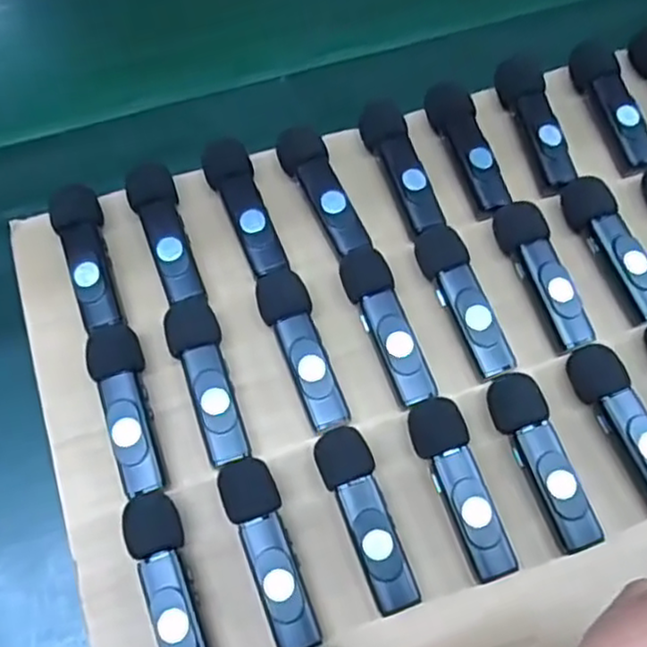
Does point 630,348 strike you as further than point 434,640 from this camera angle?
Yes

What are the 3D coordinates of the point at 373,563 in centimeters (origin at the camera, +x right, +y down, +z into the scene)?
(1.7, 8.0, 23.6)

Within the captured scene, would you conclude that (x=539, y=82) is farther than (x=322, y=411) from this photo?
Yes

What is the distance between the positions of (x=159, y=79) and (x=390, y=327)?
3.624 ft

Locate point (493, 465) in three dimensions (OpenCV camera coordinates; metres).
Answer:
(0.064, 0.053, 0.264)

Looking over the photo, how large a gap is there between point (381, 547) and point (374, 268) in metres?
0.105

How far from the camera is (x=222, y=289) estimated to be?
0.286 m

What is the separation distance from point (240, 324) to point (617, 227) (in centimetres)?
15.7

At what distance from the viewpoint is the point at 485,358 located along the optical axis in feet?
0.873

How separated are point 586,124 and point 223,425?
0.684 ft

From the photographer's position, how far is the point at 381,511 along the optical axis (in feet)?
0.795

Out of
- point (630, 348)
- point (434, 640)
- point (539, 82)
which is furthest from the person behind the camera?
point (539, 82)

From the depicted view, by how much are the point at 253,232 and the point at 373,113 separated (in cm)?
7.7

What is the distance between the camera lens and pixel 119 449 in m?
0.249

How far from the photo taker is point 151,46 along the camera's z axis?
1.250 m

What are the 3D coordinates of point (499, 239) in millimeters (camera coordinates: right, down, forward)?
(72, -35, 289)

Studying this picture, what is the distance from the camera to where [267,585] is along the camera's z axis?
23.3 centimetres

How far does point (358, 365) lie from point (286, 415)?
1.34 inches

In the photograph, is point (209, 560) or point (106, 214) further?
point (106, 214)

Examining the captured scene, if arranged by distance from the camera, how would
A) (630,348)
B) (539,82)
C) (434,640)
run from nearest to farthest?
(434,640)
(630,348)
(539,82)

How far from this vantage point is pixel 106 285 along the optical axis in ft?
0.900

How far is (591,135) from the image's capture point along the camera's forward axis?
0.315m

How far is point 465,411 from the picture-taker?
0.272m
